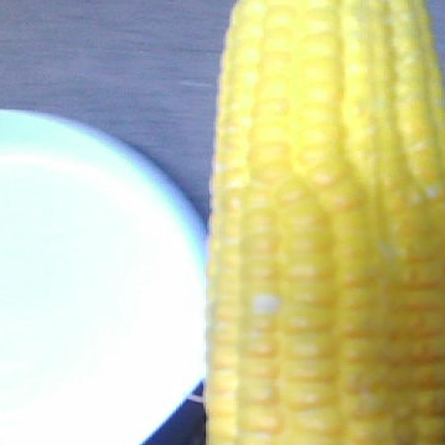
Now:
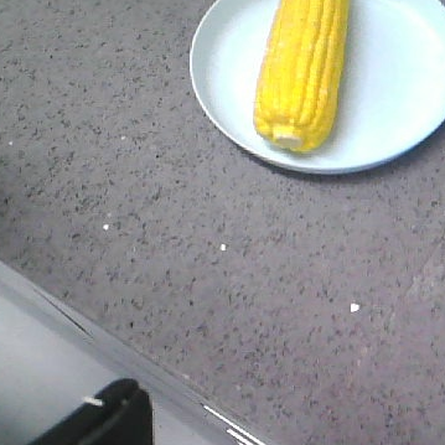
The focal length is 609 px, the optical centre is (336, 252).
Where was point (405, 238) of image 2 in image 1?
out of view
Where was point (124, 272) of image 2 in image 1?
out of view
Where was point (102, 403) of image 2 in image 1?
on the gripper
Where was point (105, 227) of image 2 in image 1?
out of view
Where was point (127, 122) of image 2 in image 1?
out of view
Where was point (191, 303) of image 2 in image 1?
out of view
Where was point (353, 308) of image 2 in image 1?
out of view
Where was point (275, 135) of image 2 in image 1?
out of view
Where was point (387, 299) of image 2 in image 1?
out of view
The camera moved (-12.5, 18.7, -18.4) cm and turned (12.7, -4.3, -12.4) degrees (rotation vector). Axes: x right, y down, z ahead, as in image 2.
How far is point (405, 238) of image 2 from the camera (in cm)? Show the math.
In image 1: out of view, so can't triangulate
Depth by eye: about 37.6 cm
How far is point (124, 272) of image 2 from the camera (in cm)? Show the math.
In image 1: out of view, so can't triangulate
Depth by eye: about 36.2 cm
